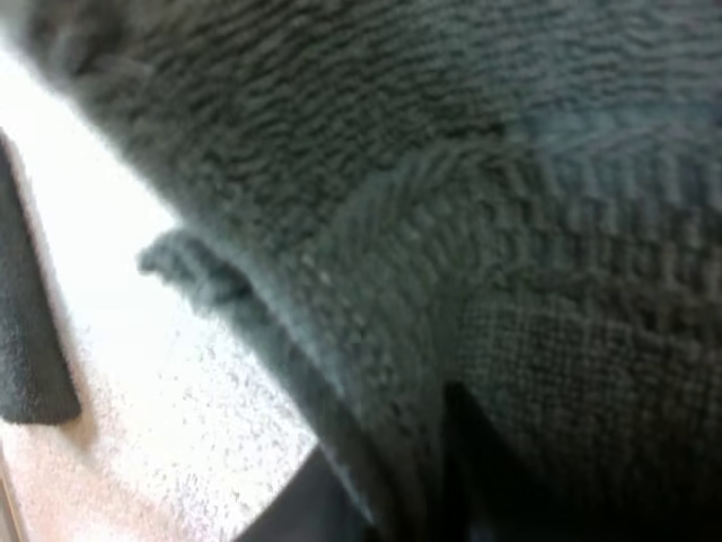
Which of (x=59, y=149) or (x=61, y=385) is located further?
(x=61, y=385)

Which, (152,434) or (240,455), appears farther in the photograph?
(152,434)

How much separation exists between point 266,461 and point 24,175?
179 mm

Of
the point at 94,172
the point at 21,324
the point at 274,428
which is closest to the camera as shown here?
the point at 274,428

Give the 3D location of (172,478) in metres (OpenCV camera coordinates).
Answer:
(-0.080, 0.080, 0.281)

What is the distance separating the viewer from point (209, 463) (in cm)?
25.4

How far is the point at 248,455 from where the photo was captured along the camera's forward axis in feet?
0.758

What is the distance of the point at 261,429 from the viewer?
0.221 m

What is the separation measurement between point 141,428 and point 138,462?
0.070ft

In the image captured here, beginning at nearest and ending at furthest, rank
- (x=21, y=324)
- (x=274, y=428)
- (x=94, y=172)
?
(x=274, y=428), (x=94, y=172), (x=21, y=324)

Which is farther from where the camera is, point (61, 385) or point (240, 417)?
point (61, 385)

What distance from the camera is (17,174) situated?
0.312 meters

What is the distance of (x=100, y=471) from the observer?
0.338m

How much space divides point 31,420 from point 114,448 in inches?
2.05

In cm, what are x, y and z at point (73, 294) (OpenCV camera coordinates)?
(-12.9, 0.6, 30.3)

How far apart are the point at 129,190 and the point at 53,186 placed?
0.215ft

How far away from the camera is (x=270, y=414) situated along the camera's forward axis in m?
0.215

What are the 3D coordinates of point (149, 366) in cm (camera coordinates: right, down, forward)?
(-8.6, 3.3, 26.9)

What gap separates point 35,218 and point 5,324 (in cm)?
5.2

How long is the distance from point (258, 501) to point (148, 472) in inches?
3.36

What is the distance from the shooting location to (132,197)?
243mm

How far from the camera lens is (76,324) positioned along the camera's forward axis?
1.017 ft

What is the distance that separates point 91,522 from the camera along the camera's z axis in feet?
1.206
